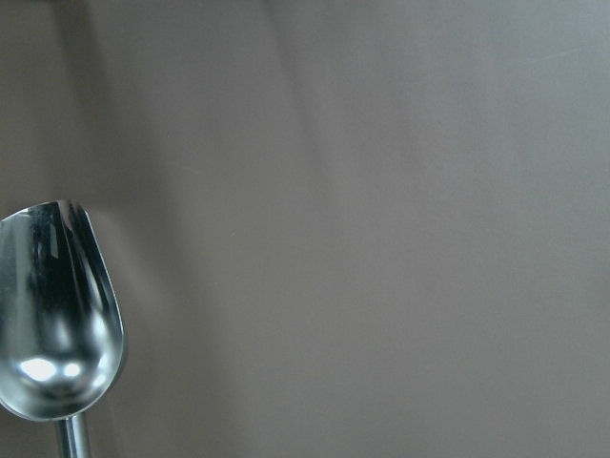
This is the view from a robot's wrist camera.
depth of the point at (350,113)
Options: 32.7 centimetres | 7.1 centimetres | 15.2 centimetres | 70.3 centimetres
=> 32.7 centimetres
please estimate depth for the point at (265,199)
Options: 32.9 centimetres | 19.3 centimetres
=> 32.9 centimetres
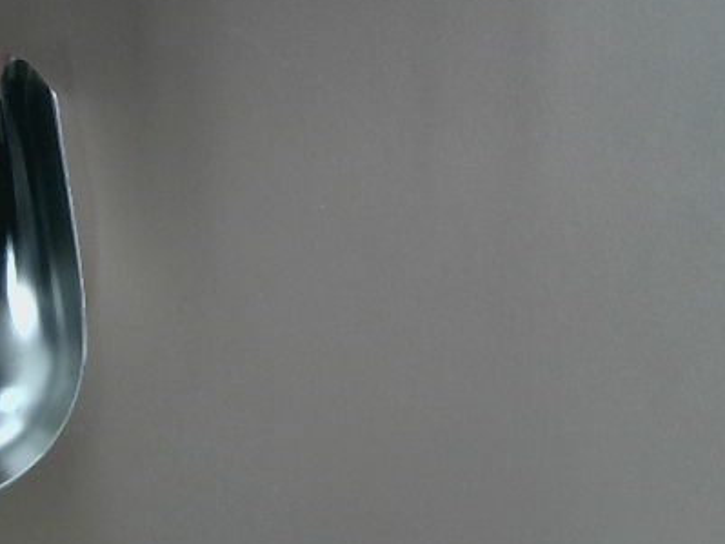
depth of the point at (665,353)
Options: 74.5 centimetres | 16.0 centimetres | 34.6 centimetres
=> 34.6 centimetres
please estimate depth for the point at (208,535)
Options: 32.5 centimetres | 3.1 centimetres | 14.8 centimetres | 6.8 centimetres
=> 32.5 centimetres
